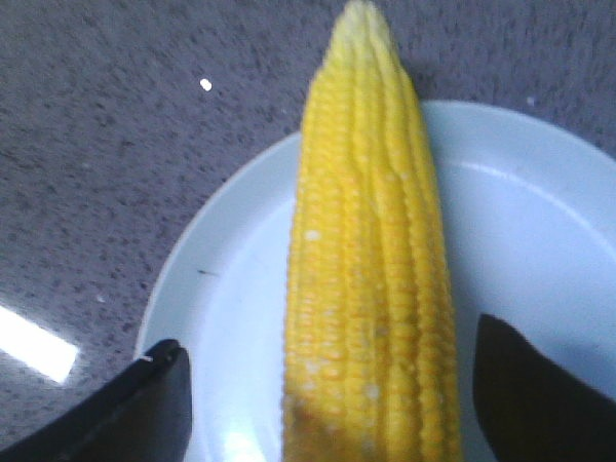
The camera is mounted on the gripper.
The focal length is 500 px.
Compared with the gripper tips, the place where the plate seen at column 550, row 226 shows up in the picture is higher.
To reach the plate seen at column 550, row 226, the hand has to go right.
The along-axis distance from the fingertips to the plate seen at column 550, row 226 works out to 65mm.
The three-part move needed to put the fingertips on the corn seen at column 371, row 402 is 8mm right, 12mm down and 4mm forward.
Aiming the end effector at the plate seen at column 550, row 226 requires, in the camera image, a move up.
